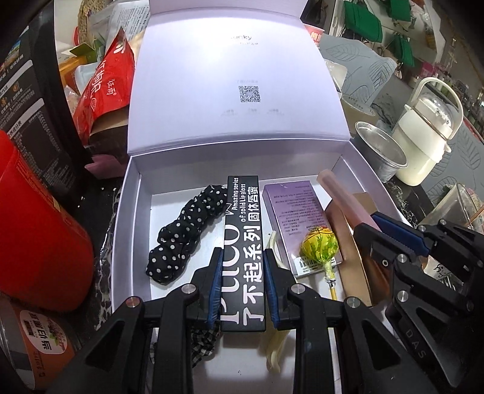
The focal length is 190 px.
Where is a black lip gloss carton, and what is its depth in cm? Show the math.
Position in the image: (243, 242)
Endpoints: (223, 253), (262, 253)
Span in pixels = 262 - 223 = 39 px
Actual span ≈ 2.3 cm
Depth = focal length * actual span / span in pixels = 190 * 2.3 / 39 = 11.2 cm
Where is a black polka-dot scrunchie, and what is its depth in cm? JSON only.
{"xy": [184, 230], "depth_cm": 13.5}
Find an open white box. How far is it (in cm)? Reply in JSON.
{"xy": [132, 212], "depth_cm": 12.6}
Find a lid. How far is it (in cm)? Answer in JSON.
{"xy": [238, 75], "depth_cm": 14.5}
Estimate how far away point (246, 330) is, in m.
0.081
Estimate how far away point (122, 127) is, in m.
0.145
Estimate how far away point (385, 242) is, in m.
0.095
